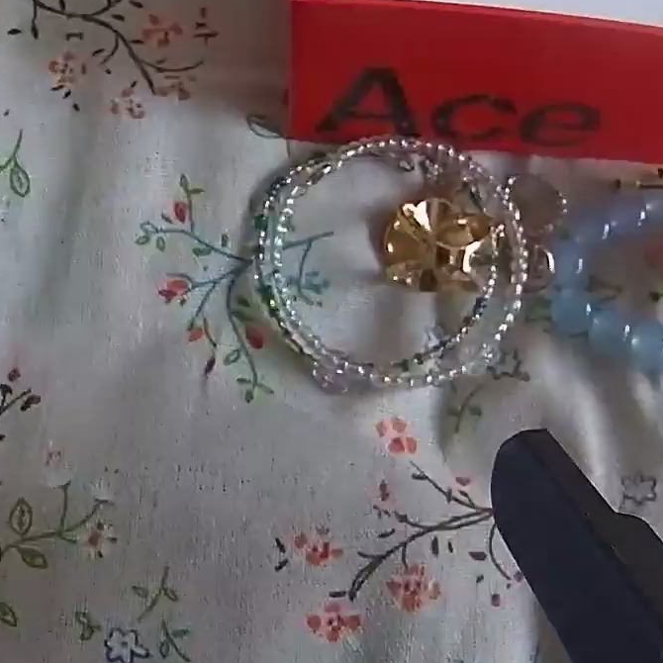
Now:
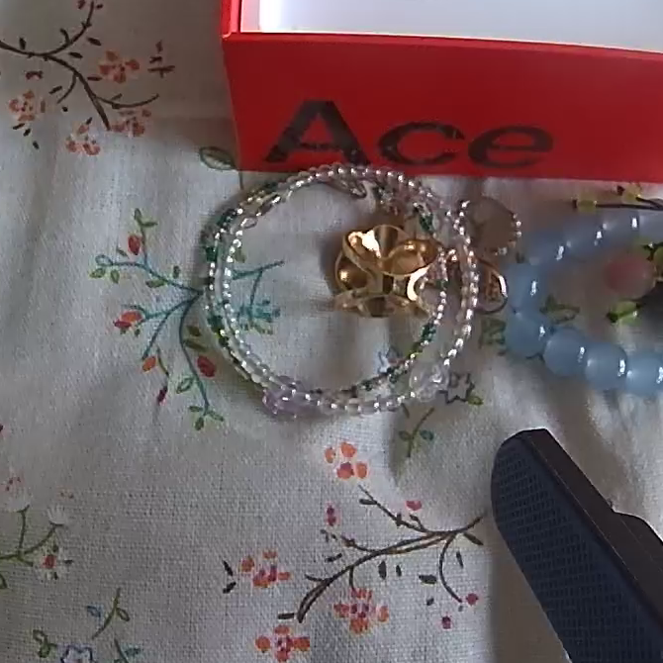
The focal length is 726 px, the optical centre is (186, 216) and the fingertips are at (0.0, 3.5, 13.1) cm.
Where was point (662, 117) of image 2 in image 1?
out of view
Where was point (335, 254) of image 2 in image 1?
[384, 227]
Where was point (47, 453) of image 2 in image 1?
[88, 426]
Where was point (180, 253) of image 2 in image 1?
[228, 222]
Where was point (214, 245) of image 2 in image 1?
[263, 214]
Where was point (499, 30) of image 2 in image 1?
[551, 7]
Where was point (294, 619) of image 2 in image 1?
[346, 598]
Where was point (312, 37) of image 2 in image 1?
[385, 2]
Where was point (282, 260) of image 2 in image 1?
[332, 231]
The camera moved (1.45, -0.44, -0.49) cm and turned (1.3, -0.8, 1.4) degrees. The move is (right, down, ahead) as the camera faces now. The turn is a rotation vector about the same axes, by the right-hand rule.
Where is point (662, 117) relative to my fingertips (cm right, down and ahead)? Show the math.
Match in image 1: out of view, so can't triangulate
Estimated depth ≈ 14.4 cm
Right of the camera ≈ 11.3 cm
Down from the camera ≈ -2.4 cm
From the fingertips = (right, down, depth) - fingertips = (11.3, -2.4, 14.4) - (0.0, 3.5, 13.1) = (11.3, -5.9, 1.3) cm
Is that point where the fingertips would close? no
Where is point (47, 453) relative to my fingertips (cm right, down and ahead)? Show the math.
Match in image 1: (88, 426)
Lens distortion: too large to triangulate
Estimated depth ≈ 16.3 cm
Right of the camera ≈ -3.3 cm
Down from the camera ≈ 5.6 cm
From the fingertips = (right, down, depth) - fingertips = (-3.3, 5.6, 16.3) - (0.0, 3.5, 13.1) = (-3.3, 2.1, 3.2) cm
Is that point where the fingertips would close? no
